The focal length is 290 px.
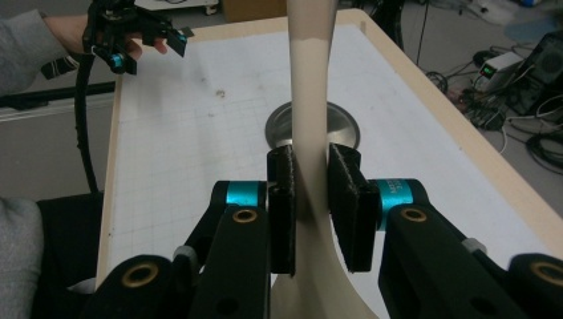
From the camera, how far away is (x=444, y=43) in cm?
189.3

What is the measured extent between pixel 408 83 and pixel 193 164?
430 mm

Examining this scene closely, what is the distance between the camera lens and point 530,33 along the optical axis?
1.992 meters

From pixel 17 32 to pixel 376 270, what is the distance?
0.580 meters

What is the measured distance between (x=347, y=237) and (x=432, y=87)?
1.880 ft

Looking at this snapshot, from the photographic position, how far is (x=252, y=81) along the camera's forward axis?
529 mm

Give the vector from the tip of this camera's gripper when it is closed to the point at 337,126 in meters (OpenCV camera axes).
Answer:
(0.080, -0.057, 0.339)

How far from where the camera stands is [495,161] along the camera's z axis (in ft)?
1.463

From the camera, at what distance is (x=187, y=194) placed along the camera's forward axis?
0.380m

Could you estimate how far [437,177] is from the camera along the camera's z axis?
403mm

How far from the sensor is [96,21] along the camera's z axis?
394 mm

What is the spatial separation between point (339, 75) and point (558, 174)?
4.323 ft

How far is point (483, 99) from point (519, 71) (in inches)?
7.48

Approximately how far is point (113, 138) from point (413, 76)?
55.7 centimetres

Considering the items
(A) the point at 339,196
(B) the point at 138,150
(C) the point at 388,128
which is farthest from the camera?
(C) the point at 388,128

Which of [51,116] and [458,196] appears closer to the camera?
[458,196]

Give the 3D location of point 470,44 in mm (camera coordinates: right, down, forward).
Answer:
(1252, -757, 1892)

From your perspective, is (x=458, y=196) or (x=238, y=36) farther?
(x=238, y=36)

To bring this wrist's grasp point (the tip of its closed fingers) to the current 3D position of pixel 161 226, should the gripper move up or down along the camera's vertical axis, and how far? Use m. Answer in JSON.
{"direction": "down", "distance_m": 0.076}

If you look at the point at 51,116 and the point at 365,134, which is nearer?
the point at 365,134

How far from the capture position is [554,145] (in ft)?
4.412

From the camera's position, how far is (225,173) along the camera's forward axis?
402 millimetres

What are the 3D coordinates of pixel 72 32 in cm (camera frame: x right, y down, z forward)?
(-31.6, -19.2, 43.4)

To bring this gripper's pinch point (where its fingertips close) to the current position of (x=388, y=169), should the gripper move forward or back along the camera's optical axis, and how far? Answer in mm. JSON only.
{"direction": "forward", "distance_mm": 298}

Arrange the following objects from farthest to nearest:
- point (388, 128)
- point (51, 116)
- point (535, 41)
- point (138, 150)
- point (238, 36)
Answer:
1. point (535, 41)
2. point (51, 116)
3. point (238, 36)
4. point (388, 128)
5. point (138, 150)

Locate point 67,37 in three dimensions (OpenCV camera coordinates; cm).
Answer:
(-32.7, -18.5, 43.7)

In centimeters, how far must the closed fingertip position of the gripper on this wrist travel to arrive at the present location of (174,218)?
29.2
